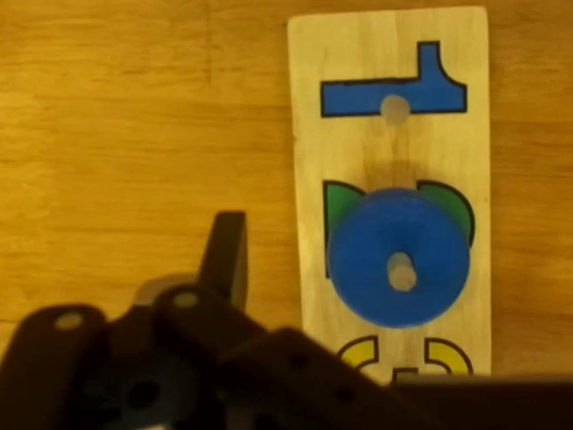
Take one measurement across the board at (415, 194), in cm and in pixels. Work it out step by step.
Physical span ≈ 5.6 cm
Edge pixels: (295, 199), (489, 191)
Apparent span = √((489 − 295)² + (199 − 191)²) = 194 px
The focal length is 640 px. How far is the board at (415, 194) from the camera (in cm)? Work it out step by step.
Distance from the camera = focal length × physical span ÷ apparent span = 640 × 5.6 ÷ 194 = 18.5 cm
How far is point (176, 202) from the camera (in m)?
0.19
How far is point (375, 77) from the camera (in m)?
0.18
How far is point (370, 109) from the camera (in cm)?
18.2
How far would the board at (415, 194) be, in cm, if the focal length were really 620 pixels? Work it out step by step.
Distance from the camera = focal length × physical span ÷ apparent span = 620 × 5.6 ÷ 194 = 17.9 cm
